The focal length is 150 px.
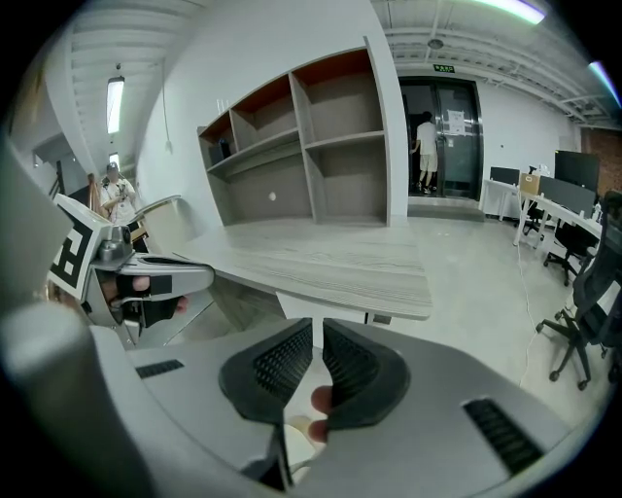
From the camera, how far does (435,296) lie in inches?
35.26

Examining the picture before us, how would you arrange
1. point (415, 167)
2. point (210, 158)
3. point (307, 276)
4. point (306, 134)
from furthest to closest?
point (415, 167), point (210, 158), point (306, 134), point (307, 276)

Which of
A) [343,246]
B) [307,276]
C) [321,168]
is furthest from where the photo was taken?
[321,168]

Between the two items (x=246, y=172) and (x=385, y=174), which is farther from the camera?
(x=246, y=172)

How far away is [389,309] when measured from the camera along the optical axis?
182 mm

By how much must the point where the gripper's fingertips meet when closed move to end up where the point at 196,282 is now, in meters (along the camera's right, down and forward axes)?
(-0.114, -0.018, 0.020)

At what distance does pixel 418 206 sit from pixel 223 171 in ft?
10.122

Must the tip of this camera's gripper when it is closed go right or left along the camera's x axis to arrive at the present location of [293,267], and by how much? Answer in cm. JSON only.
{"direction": "left", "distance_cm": 3.8}

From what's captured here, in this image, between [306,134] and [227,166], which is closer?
[306,134]

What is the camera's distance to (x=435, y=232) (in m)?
1.692

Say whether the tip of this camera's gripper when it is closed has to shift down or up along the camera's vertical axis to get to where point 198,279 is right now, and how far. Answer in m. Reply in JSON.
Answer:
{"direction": "up", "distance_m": 0.021}

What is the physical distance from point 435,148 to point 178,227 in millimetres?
3921

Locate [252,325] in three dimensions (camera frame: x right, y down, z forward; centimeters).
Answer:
(-45.2, 56.6, 96.6)

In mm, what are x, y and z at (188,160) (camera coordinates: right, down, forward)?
(-1060, -746, 907)

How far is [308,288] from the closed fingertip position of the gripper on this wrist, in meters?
0.144

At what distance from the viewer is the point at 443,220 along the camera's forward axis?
1.993 meters

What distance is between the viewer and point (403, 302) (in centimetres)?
18.5

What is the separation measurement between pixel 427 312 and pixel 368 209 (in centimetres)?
44.7

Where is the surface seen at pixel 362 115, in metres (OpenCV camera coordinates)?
(0.161, -0.446, 0.381)

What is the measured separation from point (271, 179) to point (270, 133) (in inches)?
8.27

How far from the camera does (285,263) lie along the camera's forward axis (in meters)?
0.336

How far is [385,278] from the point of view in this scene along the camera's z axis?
23.6 cm

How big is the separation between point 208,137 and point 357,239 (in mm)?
921

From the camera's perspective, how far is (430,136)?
1.860 metres

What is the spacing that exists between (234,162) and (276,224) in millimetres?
406

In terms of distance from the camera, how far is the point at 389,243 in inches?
13.24

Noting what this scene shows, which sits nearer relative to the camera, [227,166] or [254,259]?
[254,259]
